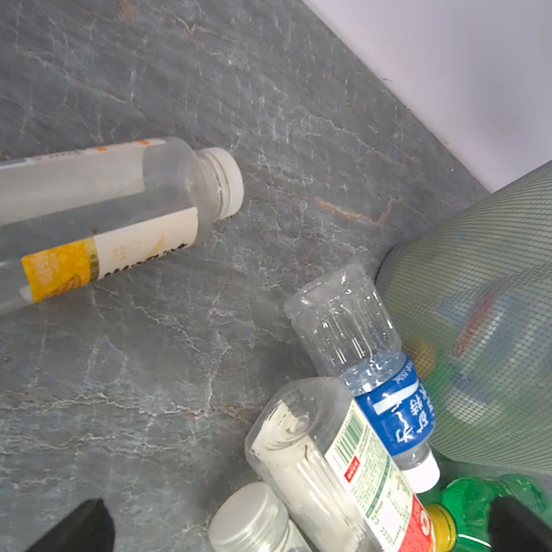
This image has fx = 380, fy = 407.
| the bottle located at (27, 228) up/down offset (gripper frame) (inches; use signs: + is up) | 1.8 |
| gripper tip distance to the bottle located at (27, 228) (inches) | 5.8 |
